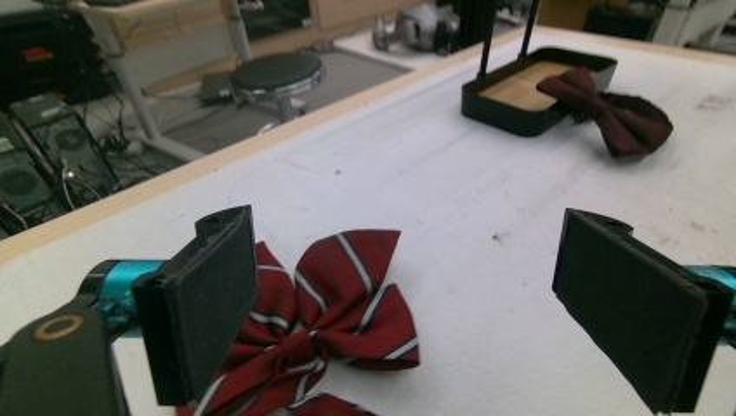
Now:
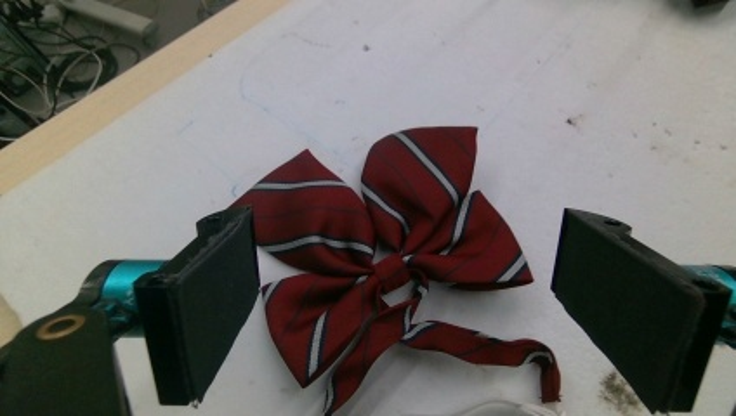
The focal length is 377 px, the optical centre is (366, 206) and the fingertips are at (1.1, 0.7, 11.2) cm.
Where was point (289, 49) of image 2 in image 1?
[277, 169]
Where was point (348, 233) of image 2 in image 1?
[272, 309]
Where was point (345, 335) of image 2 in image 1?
[234, 394]
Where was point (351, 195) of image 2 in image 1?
[285, 278]
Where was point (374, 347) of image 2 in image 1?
[257, 409]
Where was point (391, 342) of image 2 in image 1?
[275, 406]
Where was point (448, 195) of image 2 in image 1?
[363, 283]
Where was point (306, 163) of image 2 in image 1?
[258, 252]
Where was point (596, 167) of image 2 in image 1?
[512, 276]
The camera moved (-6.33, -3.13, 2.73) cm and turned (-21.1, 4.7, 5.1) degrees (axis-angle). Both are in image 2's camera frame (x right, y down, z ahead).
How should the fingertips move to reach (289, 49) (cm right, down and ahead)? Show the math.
Match in image 1: (277, 169)
Lens distortion: small
Corrected for the turn = (277, 169) rotated by (21.1, -4.7, -5.1) degrees = (221, 25)
Shift in x = 221 - 289 = -68 px
Pixels from centre = 221 - 366 = -145 px
Depth = (focal length * move right - pixels from centre * move ahead) / shift = (377 * (-6.33) - (-145) * 2.73) / (-68) = (-2386.41 - (-395.85)) / (-68) = -1990.56 / (-68) = 29.3 cm
Right of the camera ~ -6.1 cm
Down from the camera ~ -12.3 cm
From the fingertips = (right, down, depth) - fingertips = (-6.1, -12.3, 29.3) - (1.1, 0.7, 11.2) = (-7.2, -13.0, 18.1) cm
Between the fingers? no
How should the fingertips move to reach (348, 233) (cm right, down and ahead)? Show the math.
Match in image 1: (272, 309)
Lens distortion: small
Corrected for the turn = (272, 309) rotated by (21.1, -4.7, -5.1) degrees = (245, 178)
Shift in x = 245 - 348 = -103 px
Pixels from centre = 245 - 366 = -121 px
Depth = (focal length * move right - pixels from centre * move ahead) / shift = (377 * (-6.33) - (-121) * 2.73) / (-103) = (-2386.41 - (-330.33)) / (-103) = -2056.08 / (-103) = 20.0 cm
Right of the camera = (x - centre x) * depth / focal length = (348 - 366) * 20.0 / 377 = -1.0 cm
Down from the camera = (y - centre y) * depth / focal length = (233 - 206) * 20.0 / 377 = 1.4 cm
From the fingertips = (right, down, depth) - fingertips = (-1.0, 1.4, 20.0) - (1.1, 0.7, 11.2) = (-2.1, 0.7, 8.8) cm
Between the fingers? no
